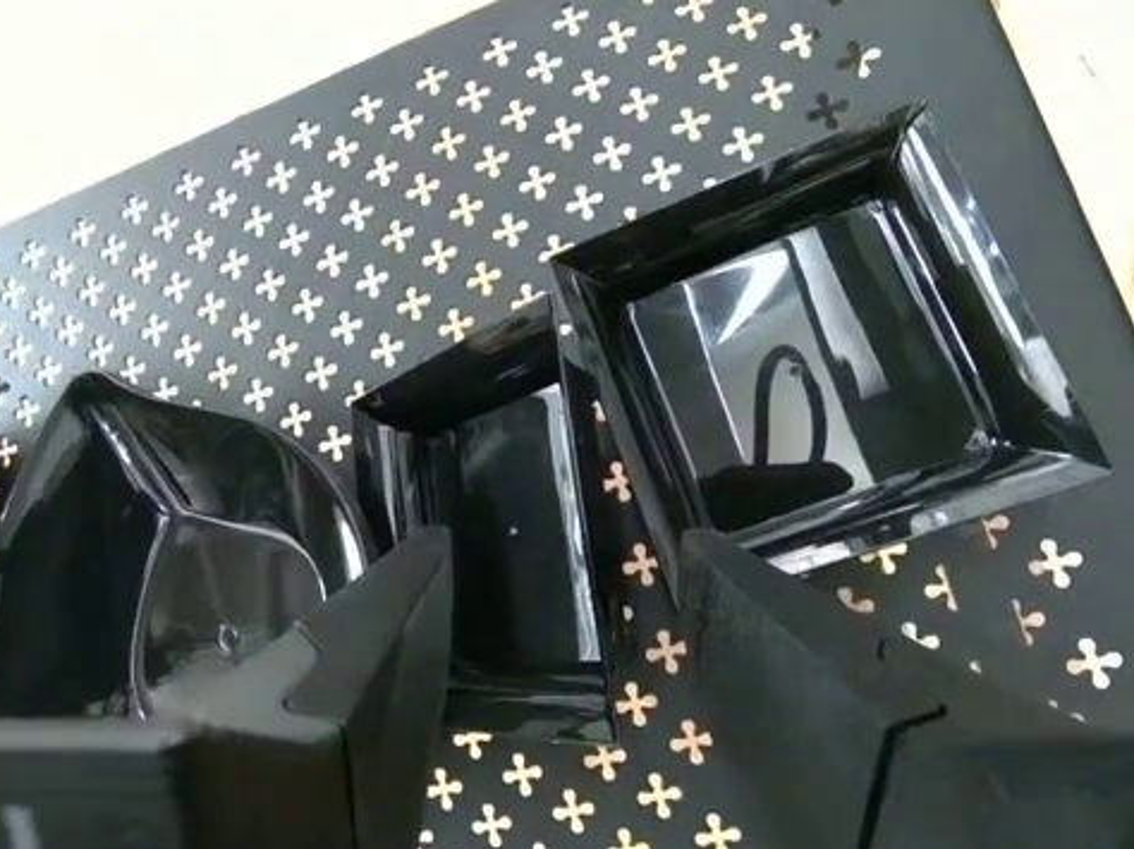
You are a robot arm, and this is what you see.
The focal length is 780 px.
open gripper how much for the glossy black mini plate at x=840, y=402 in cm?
6.2cm
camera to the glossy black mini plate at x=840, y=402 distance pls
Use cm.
13.0cm
